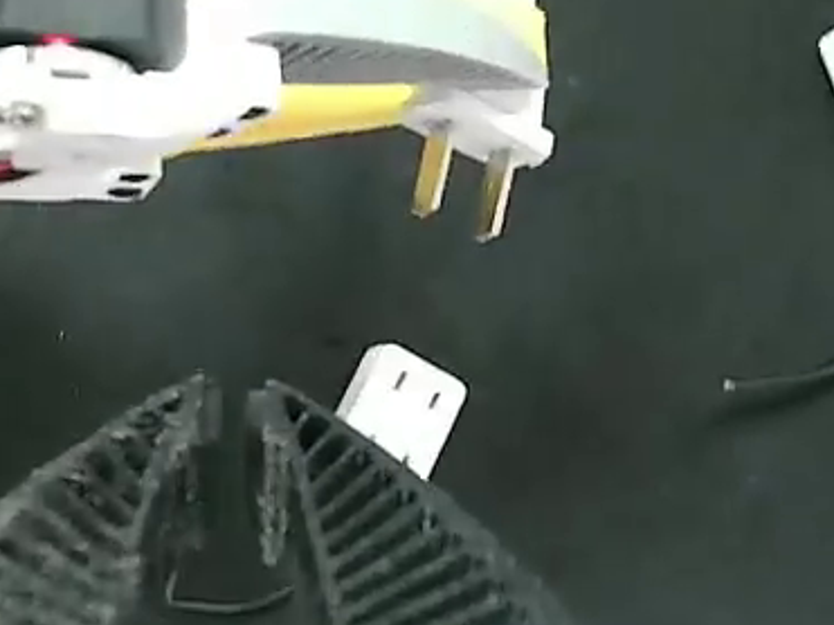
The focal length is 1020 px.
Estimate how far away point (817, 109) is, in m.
0.357
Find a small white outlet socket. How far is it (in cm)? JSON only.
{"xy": [401, 405], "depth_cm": 31.1}
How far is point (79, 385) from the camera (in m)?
0.306
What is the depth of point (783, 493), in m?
0.328
